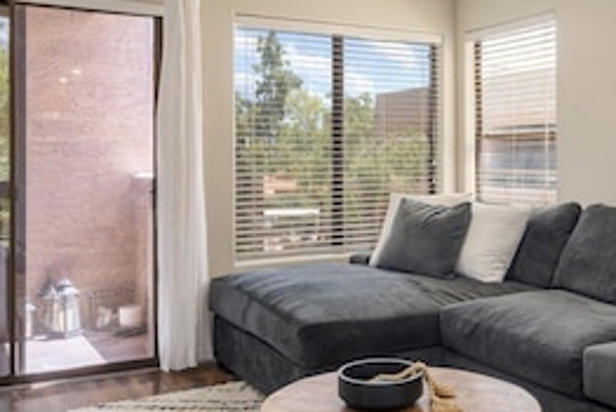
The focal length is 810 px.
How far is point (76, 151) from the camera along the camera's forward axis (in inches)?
184

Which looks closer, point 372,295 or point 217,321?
point 372,295

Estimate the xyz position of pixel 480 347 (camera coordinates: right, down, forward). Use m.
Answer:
(0.75, 0.61, 3.42)

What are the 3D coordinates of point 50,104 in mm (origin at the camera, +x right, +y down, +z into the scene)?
(-1364, -533, 4604)

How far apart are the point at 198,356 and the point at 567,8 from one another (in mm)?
2911

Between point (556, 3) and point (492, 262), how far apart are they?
1578mm

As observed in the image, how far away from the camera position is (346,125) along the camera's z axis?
5.35 m

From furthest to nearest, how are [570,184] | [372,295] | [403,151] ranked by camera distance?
1. [403,151]
2. [570,184]
3. [372,295]

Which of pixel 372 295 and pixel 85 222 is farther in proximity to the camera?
pixel 85 222

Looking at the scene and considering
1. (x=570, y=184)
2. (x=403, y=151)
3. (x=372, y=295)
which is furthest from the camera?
(x=403, y=151)

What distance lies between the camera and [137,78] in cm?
483

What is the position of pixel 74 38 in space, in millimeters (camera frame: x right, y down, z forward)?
(-1250, -896, 4664)

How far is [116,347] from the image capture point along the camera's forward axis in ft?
15.8

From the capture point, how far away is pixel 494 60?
17.5 ft

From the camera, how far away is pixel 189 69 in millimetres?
4659

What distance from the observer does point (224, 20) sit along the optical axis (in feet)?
16.1

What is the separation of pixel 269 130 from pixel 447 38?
4.85 feet

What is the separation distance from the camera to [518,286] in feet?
13.6

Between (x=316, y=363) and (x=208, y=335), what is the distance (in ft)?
4.63

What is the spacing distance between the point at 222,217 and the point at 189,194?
1.07 ft

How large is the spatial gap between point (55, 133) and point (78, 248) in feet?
2.11

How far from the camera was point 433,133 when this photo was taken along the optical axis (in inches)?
222

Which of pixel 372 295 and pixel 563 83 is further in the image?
pixel 563 83
